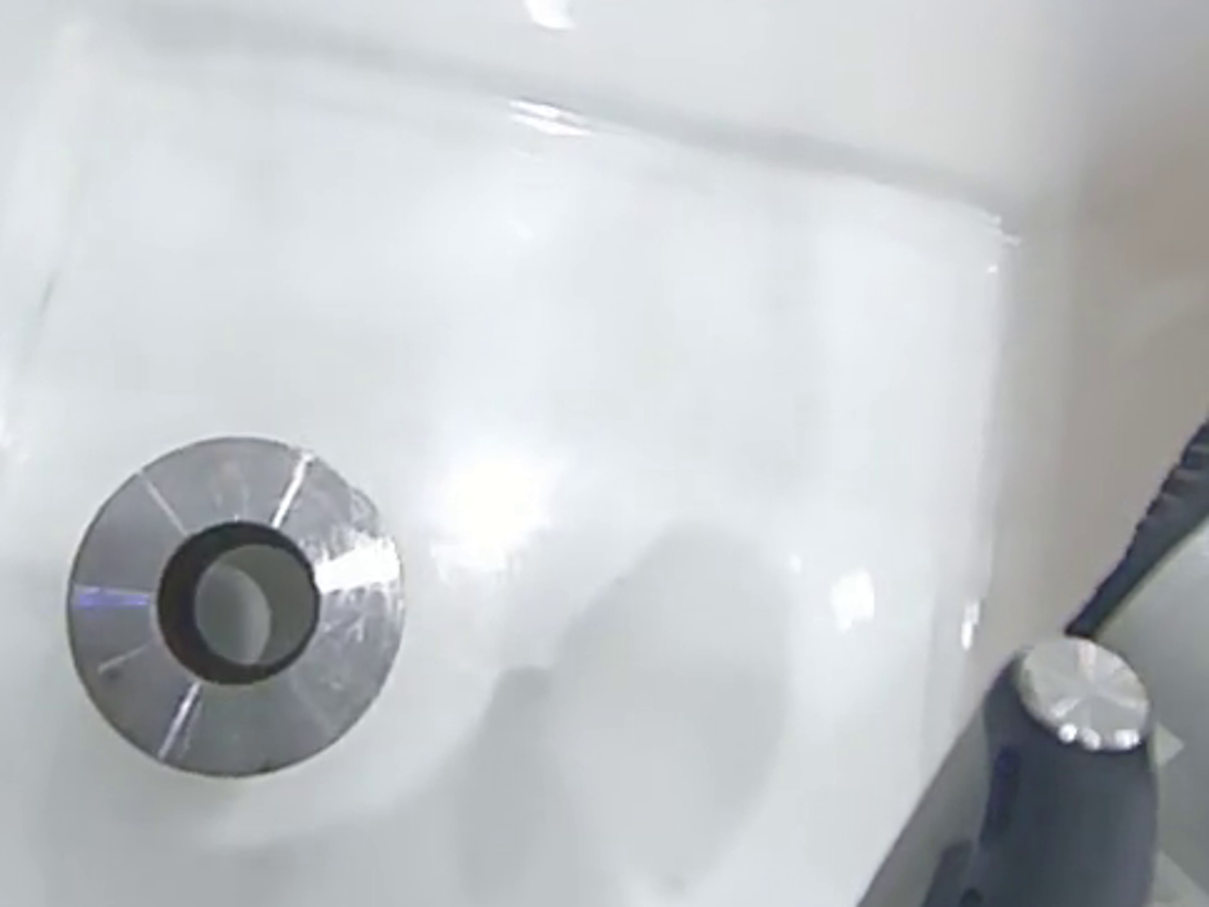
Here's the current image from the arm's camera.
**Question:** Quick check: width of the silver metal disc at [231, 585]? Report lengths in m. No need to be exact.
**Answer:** 0.04 meters

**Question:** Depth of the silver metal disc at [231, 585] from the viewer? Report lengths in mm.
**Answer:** 139 millimeters

